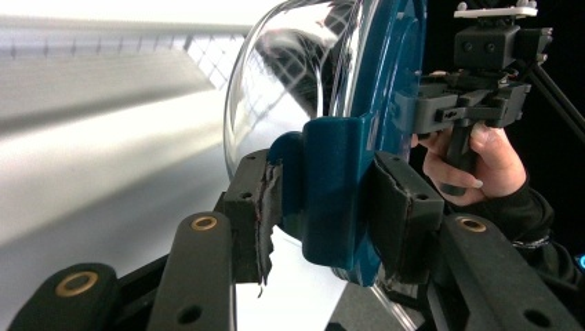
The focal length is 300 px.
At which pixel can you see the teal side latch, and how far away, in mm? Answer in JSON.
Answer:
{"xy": [331, 200], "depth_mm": 96}

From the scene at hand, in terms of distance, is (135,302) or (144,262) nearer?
(135,302)

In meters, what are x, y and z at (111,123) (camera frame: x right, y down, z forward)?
(-0.182, -0.043, 0.299)

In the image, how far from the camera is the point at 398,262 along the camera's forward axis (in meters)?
0.079

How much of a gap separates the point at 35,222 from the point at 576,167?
4.373 feet

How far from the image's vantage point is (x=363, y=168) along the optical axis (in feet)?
0.310

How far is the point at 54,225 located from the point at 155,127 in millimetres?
136

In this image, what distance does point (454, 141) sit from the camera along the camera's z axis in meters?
0.261

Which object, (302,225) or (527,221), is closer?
(302,225)

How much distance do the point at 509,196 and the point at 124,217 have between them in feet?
1.186

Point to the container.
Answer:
(304, 83)

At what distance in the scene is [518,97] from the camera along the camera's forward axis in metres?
0.228

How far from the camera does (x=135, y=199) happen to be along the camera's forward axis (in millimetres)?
289

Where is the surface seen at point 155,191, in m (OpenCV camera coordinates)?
(-0.141, 0.026, 0.306)

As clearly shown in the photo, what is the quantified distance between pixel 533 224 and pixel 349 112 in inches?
12.22

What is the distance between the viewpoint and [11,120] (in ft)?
0.801

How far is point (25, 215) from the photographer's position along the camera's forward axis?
21.7 centimetres

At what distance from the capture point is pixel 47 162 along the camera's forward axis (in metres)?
0.245

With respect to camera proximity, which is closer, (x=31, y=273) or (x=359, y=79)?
(x=359, y=79)
